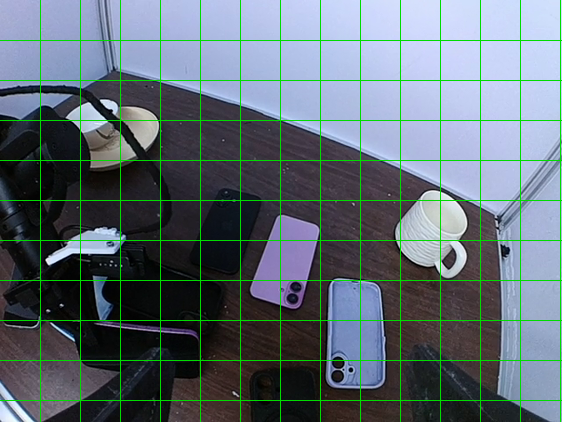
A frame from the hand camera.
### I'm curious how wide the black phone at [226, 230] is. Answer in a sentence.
The physical width of the black phone at [226, 230] comes out to 0.072 m.

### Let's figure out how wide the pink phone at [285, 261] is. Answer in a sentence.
The pink phone at [285, 261] is roughly 0.069 m across.

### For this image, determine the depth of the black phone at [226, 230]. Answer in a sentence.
The black phone at [226, 230] is at a depth of 0.432 m.

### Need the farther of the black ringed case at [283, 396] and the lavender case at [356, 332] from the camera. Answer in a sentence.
Between the lavender case at [356, 332] and the black ringed case at [283, 396], the one that lies farther from the camera is the lavender case.

